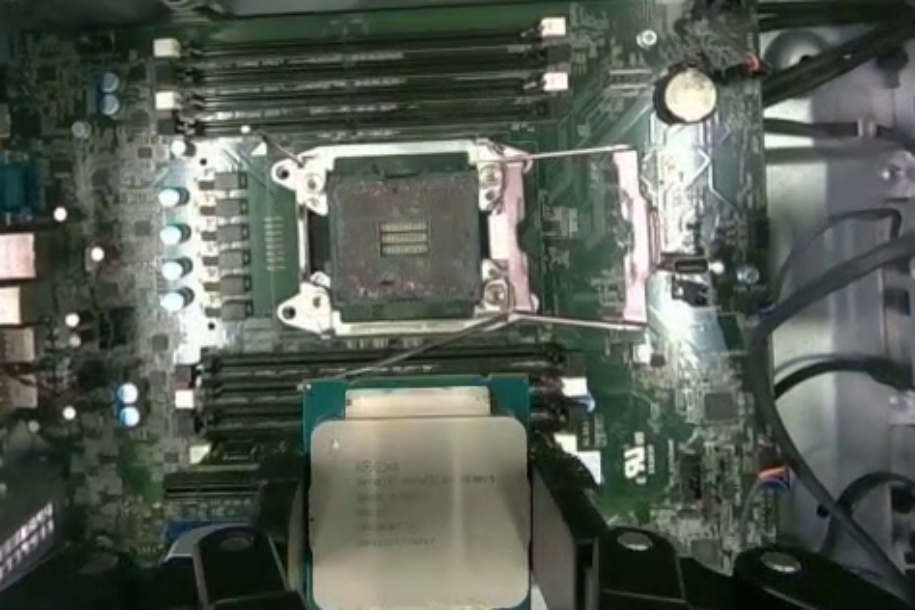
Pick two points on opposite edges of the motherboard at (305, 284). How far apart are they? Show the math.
Real span ~ 28.9 cm
Edge pixels: (22, 284), (761, 284)
Span in pixels = 761 - 22 = 739 px
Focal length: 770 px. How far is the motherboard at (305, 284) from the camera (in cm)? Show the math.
Depth = focal length * real span / span in pixels = 770 * 28.9 / 739 = 30.1 cm
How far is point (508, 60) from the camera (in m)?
0.302
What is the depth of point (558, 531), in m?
0.127
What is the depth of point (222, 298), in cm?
30.7
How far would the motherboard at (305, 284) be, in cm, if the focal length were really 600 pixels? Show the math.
Depth = focal length * real span / span in pixels = 600 * 28.9 / 739 = 23.5 cm
